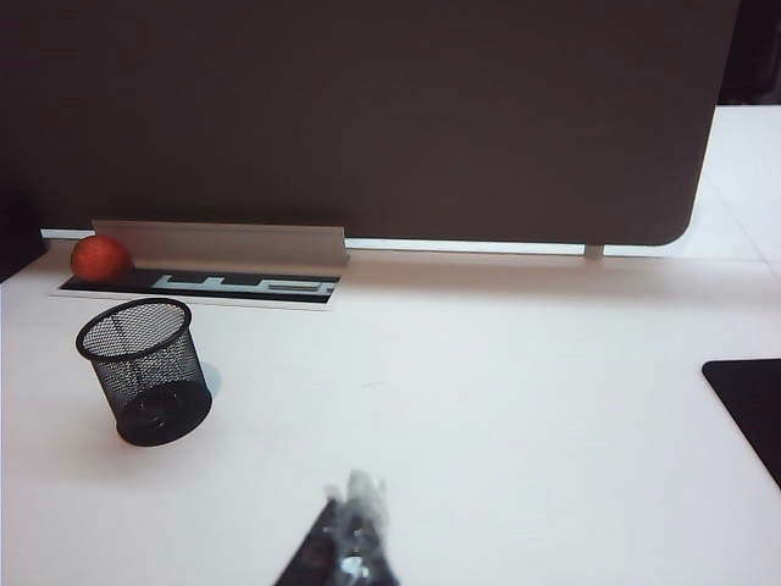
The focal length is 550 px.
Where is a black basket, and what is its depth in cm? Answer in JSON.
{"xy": [128, 369], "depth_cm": 44.4}
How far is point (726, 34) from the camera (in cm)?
54.6
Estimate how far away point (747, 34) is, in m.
2.767
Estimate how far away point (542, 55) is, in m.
0.586
